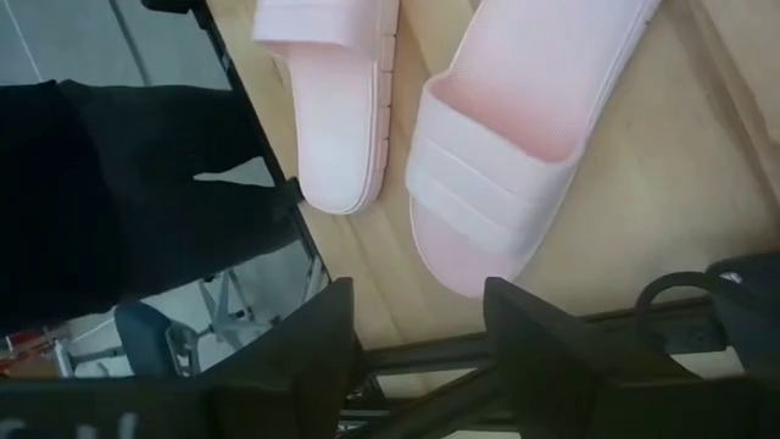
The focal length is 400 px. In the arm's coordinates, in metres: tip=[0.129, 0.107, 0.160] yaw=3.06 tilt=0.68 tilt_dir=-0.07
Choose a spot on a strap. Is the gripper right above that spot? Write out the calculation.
Strap: pixel (294, 22)
Spot straight below the gripper: (564, 191)
Error right in the picture: about -0.178 m
Error up in the picture: about 0.085 m
Picture right, in the arm's axes = (cos(yaw), sin(yaw)) = (cos(3.06), sin(3.06)) = (-0.997, 0.082)
Picture up, in the arm's axes = (-sin(yaw), cos(yaw)) = (-0.082, -0.997)
Move = error right * picture right + error up * picture up = -0.178 * (-0.997, 0.082) + 0.085 * (-0.082, -0.997) = (0.170, -0.099) m
Goal = tip + move = (0.129, 0.107) + (0.170, -0.099) = (0.299, 0.008) m
Length of the move = sqrt(0.170^2 + (-0.099)^2) = 0.197 m
Lined up (within 0.02 m)? 0.197 >= 0.02, so no
